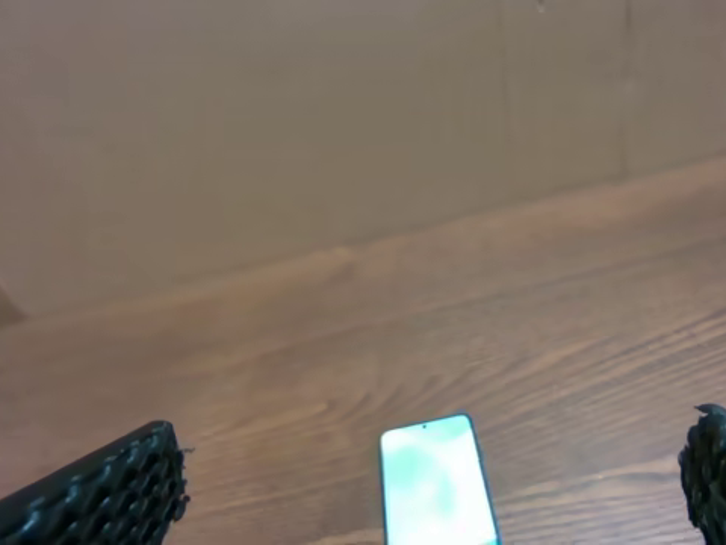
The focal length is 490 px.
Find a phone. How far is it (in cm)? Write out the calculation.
Location: (439, 512)
Edge pixels: (383, 486), (485, 479)
Apparent size = √((485 - 383)² + (486 - 479)²) = 102 px
Real size ≈ 7.5 cm
Depth = focal length · real size / apparent size = 490 · 7.5 / 102 = 36.0 cm
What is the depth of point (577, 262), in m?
0.529
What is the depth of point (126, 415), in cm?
47.9
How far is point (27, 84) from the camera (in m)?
0.502
